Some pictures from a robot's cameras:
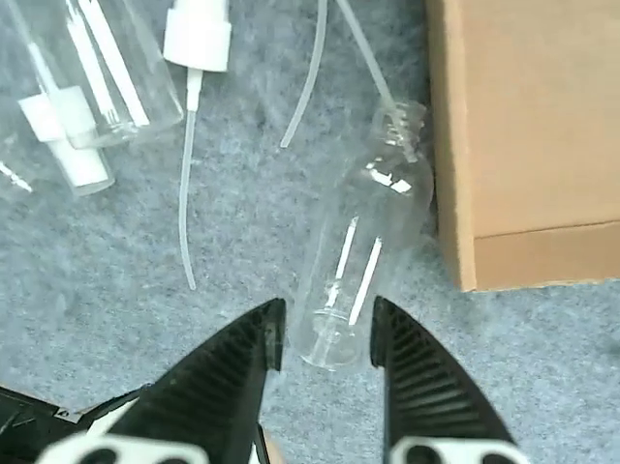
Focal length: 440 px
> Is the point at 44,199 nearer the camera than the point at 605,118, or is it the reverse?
point at 605,118
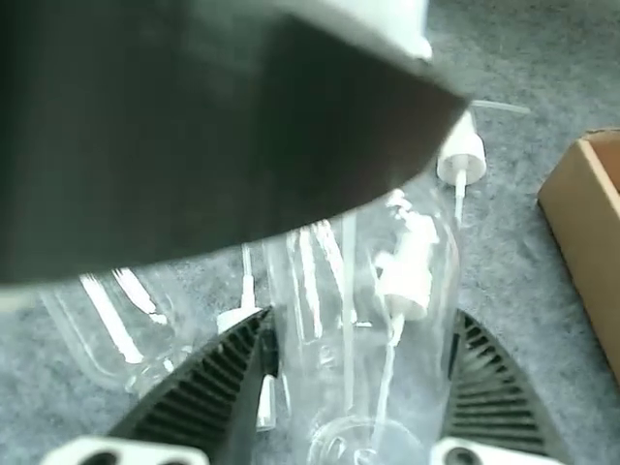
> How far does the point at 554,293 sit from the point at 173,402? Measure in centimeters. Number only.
17.9
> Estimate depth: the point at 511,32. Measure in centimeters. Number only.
31.1
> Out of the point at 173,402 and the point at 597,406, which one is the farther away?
point at 597,406
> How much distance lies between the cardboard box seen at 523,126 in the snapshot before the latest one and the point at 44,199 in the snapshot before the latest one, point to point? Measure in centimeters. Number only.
21.6
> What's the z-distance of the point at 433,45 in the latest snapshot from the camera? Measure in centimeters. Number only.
29.8
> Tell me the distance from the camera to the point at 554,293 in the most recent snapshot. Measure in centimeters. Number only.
20.2
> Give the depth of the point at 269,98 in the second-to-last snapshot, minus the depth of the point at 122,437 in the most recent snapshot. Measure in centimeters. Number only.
10.8
